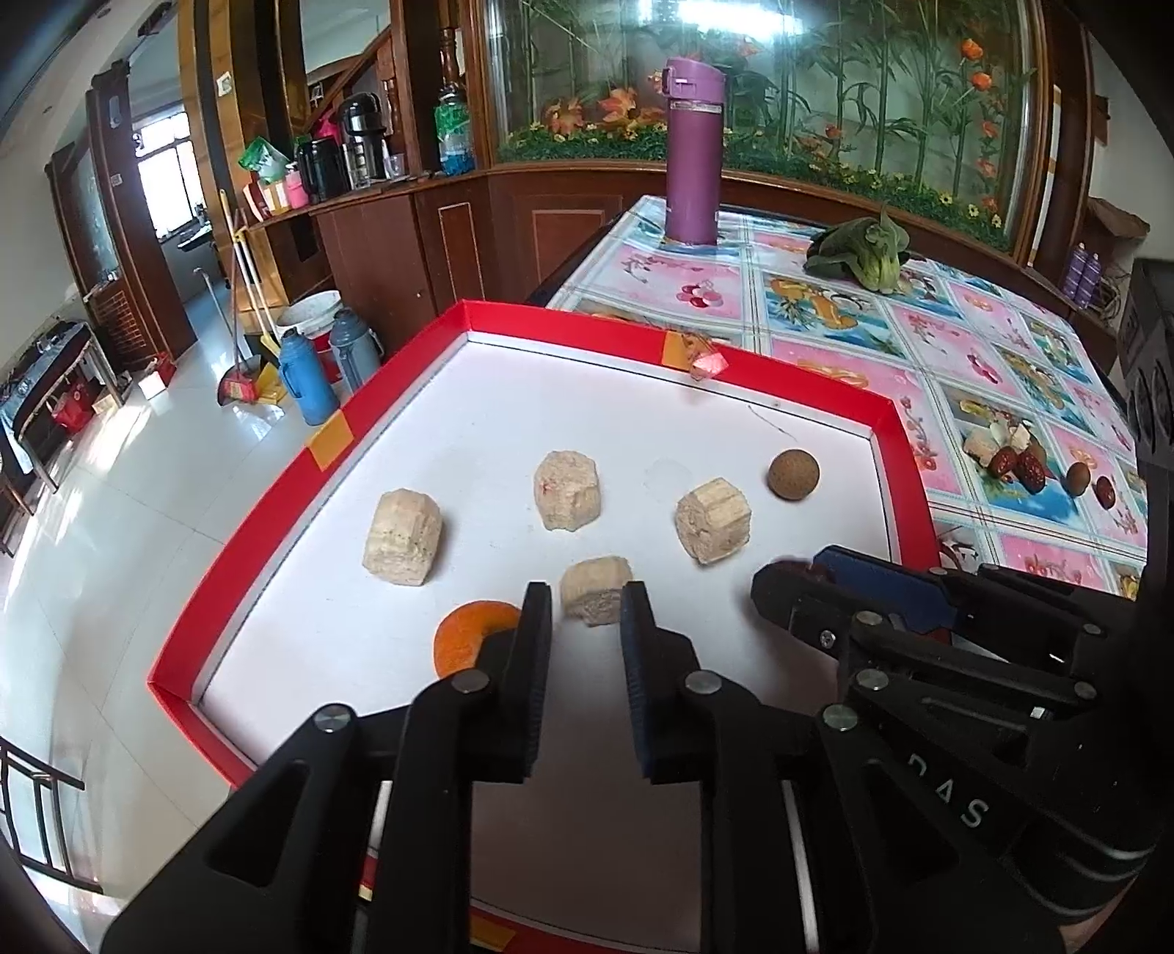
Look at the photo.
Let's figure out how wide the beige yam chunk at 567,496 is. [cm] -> 2.4 centimetres
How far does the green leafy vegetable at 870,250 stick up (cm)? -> Its top is 8.3 centimetres up.
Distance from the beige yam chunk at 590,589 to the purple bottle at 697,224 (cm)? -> Somewhere around 45.4 centimetres.
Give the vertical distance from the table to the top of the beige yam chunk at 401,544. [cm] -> It reaches 2.5 centimetres.
